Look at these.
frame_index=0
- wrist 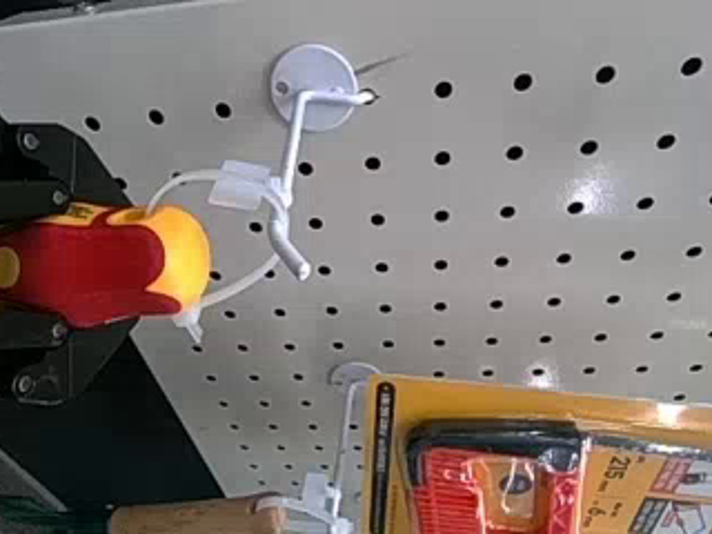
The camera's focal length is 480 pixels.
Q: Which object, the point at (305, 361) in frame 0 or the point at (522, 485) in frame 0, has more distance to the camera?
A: The point at (305, 361) in frame 0.
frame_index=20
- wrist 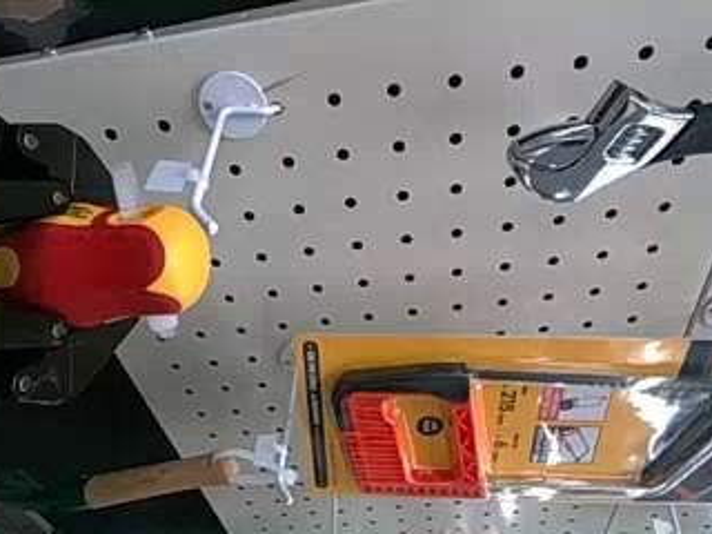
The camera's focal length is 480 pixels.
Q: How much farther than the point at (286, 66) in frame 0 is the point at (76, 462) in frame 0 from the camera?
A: 0.306 m.
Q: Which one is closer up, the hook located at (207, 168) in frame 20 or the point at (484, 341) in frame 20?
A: The hook located at (207, 168) in frame 20.
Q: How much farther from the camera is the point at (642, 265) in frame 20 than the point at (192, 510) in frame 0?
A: 0.066 m.
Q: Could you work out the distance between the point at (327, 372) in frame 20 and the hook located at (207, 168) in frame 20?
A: 0.124 m.
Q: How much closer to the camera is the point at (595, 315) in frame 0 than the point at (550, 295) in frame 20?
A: 0.056 m.
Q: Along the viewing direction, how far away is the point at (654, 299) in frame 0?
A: 0.249 m.
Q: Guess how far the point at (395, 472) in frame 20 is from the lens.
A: 0.277 m.
